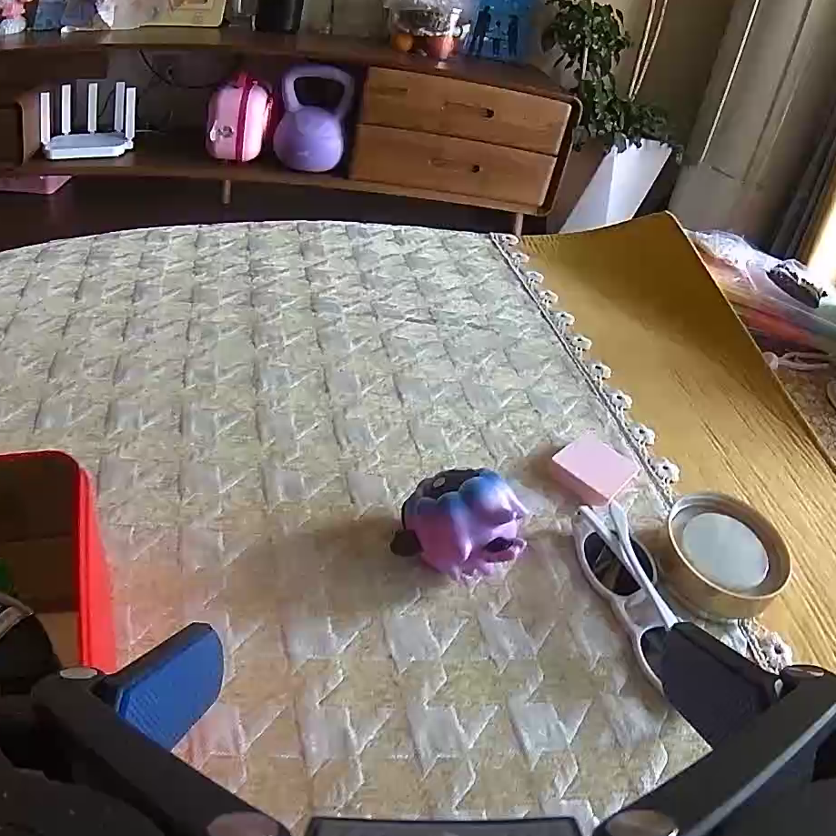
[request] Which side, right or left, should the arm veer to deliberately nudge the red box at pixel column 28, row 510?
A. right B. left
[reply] B
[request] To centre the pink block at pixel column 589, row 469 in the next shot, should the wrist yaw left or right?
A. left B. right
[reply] B
